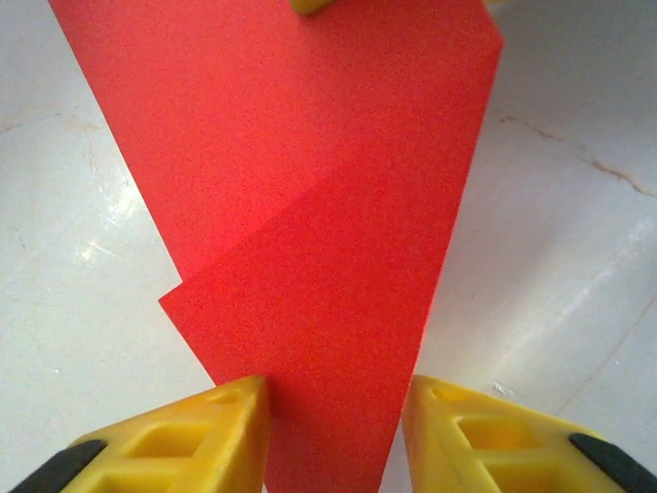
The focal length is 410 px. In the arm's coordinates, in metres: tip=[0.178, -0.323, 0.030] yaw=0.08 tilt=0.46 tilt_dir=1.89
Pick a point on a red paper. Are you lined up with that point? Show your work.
Red paper: at (329, 206)
Where the gripper would land: (336, 394)
Error right in the image ≈ -0.001 m
Error up in the image ≈ 0.044 m
Image right, in the arm's axes = (cos(yaw), sin(yaw)) = (cos(0.08), sin(0.08)) = (0.997, 0.080)
Image up, in the arm's axes = (-sin(yaw), cos(yaw)) = (-0.080, 0.997)
Move = error right × image right + error up × image up = -0.001 × (0.997, 0.080) + 0.044 × (-0.080, 0.997) = (-0.005, 0.044) m
Goal = tip + move = (0.178, -0.323) + (-0.005, 0.044) = (0.173, -0.279) m
Distance to move = √((-0.005)² + 0.044²) = 0.044 m
Lined up (within 0.02 m)? 0.044 ≥ 0.02, so no
